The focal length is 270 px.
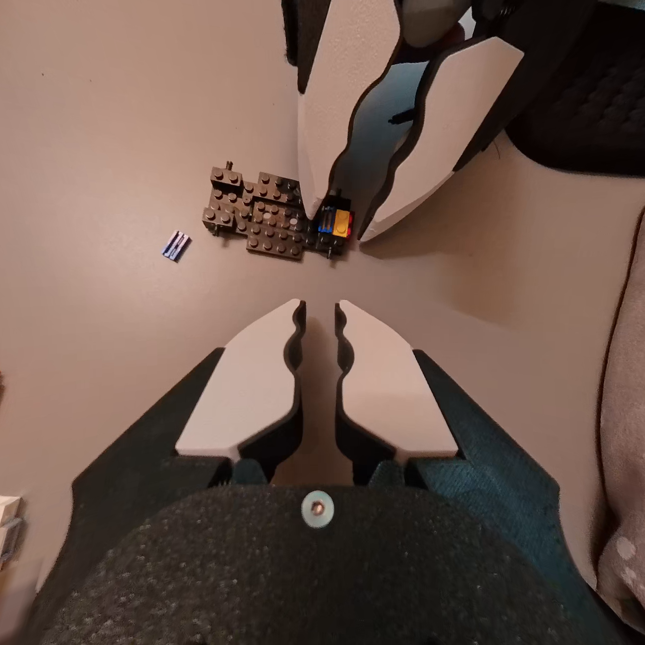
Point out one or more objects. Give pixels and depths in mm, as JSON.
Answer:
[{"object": "loose blue grille tile", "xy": [175, 245], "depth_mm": 150}, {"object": "dark grey lego chassis", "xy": [265, 223], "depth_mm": 164}]

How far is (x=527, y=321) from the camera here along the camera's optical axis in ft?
0.61

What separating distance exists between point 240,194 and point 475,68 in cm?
12.3

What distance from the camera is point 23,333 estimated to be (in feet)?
0.45

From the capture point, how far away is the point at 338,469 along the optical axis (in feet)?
0.51

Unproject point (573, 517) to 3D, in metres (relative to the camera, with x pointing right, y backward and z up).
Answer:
(0.164, -0.177, -0.128)

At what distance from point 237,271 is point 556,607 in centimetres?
16.1

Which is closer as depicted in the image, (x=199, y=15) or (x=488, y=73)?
(x=488, y=73)

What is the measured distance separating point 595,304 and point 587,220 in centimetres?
6.5

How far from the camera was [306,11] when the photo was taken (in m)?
0.09

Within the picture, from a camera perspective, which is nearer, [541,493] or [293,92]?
[541,493]

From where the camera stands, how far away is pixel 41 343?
0.14m

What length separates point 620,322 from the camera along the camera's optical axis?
0.630 ft

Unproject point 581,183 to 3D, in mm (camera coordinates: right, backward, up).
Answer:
(199, -207, 107)

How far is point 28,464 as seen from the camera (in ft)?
0.43

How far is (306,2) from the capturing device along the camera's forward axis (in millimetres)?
93

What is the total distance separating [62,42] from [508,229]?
297 millimetres

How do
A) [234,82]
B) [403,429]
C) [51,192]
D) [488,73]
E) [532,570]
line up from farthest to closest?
[234,82]
[51,192]
[488,73]
[403,429]
[532,570]
